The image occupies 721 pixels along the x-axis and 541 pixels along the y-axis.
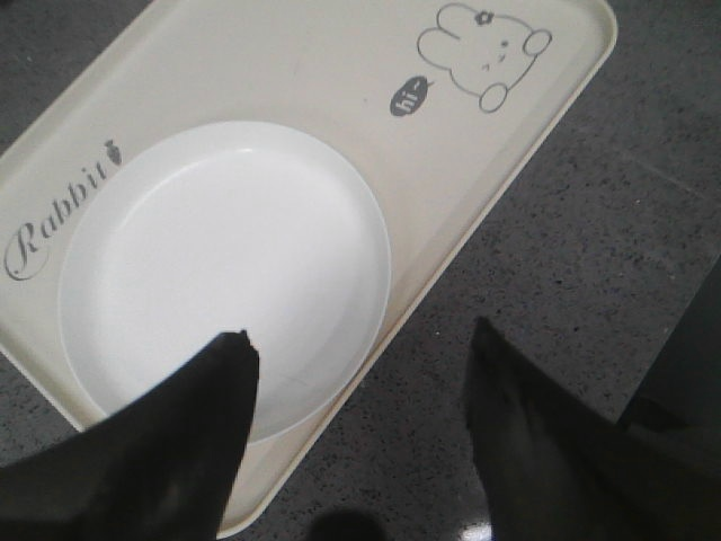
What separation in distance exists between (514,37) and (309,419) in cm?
26.1

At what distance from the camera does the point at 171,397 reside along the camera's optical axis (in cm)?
8.7

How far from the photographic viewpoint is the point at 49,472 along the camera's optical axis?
6.7 centimetres

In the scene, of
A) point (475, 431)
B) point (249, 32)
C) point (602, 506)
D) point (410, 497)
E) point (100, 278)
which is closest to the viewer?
point (602, 506)

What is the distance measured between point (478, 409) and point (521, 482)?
0.87 inches

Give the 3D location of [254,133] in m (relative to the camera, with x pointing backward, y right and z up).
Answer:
(-0.328, -0.064, 0.066)

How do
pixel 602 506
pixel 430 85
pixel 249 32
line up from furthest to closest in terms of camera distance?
pixel 249 32, pixel 430 85, pixel 602 506

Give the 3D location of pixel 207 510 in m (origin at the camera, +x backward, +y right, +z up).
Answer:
(-0.095, -0.026, -0.045)

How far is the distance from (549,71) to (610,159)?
6.7 cm

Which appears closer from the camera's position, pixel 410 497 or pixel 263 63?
pixel 410 497

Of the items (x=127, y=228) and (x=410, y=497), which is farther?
(x=127, y=228)

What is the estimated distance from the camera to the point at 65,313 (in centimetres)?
30.2

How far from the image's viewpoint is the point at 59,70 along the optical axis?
1.272 ft

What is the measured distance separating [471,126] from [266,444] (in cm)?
21.4

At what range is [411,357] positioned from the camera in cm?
29.3

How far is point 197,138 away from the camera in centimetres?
33.0

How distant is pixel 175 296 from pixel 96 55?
0.194 m

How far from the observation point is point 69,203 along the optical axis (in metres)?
0.346

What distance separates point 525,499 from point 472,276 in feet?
0.716

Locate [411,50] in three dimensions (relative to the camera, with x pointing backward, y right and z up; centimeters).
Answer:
(-35.7, 3.2, 12.6)

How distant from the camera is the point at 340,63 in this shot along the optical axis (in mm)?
359

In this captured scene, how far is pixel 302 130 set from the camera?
0.346 meters

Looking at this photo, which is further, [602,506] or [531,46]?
[531,46]
